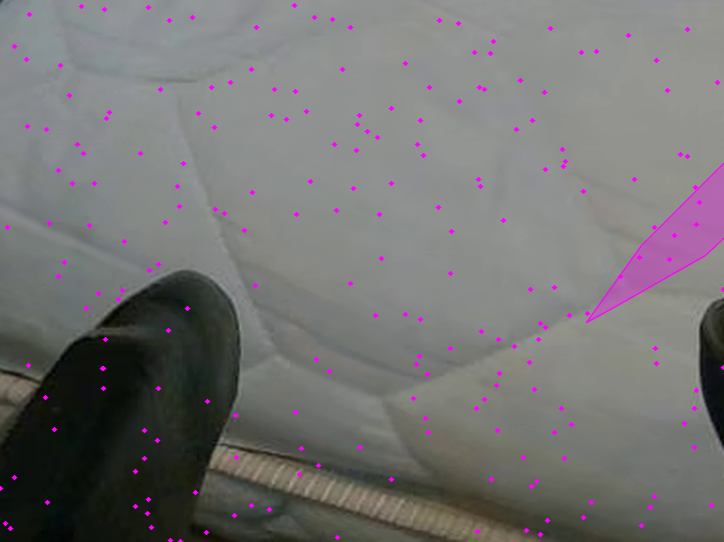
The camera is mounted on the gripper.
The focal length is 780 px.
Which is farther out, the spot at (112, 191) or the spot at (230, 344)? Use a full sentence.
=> Of the spot at (112, 191) and the spot at (230, 344), the one farther from the camera is the spot at (112, 191).
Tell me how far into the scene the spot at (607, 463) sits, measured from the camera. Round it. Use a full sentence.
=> The distance from the camera to the spot at (607, 463) is 9in.
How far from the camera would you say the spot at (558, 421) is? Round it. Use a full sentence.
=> The z-distance from the camera to the spot at (558, 421) is 9in.
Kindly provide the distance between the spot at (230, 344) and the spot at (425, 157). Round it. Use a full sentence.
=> The spot at (230, 344) and the spot at (425, 157) sit about 6in from each other.
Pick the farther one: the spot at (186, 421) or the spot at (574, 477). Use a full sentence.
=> Ranking the spot at (186, 421) and the spot at (574, 477) by depth, the farther comes out as the spot at (574, 477).
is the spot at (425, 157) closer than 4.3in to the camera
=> no
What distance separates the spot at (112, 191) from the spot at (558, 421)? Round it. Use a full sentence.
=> The spot at (558, 421) lies at a distance from the spot at (112, 191) of about 6in.
